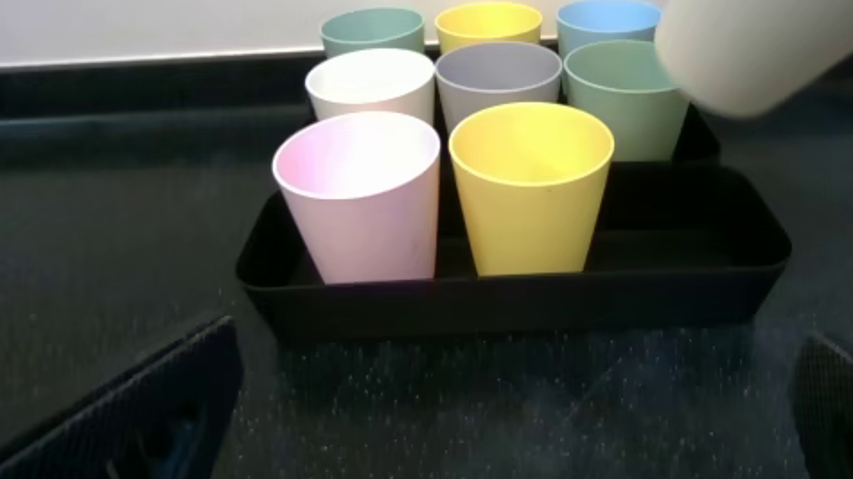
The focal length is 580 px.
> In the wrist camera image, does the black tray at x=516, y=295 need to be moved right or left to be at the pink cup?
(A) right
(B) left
(B) left
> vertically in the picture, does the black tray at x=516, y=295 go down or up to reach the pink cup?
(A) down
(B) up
(B) up
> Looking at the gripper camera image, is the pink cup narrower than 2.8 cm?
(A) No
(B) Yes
(A) No
